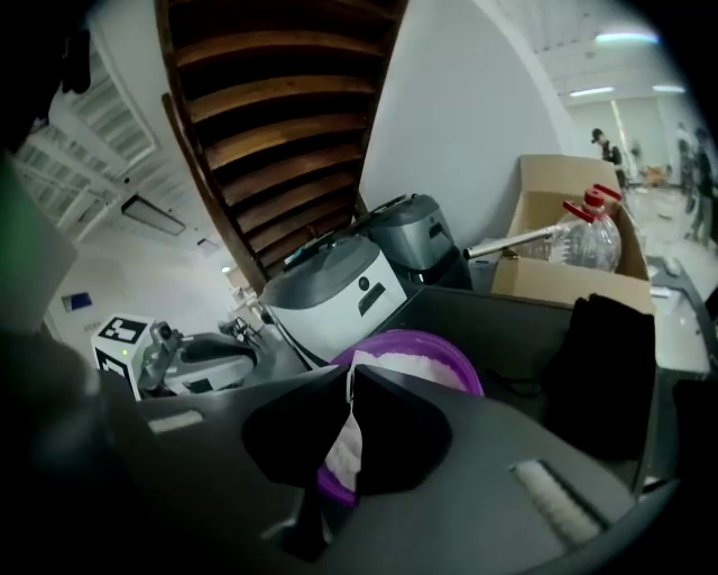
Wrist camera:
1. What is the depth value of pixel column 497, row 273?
Approximately 47.0 cm.
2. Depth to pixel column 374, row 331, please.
Roughly 46.3 cm from the viewpoint.
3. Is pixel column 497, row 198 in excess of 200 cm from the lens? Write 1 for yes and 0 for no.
0
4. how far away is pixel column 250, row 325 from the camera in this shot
Its depth is about 348.7 cm.
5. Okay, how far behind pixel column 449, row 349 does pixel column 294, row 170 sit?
Pixel column 294, row 170 is 90.5 cm farther back.
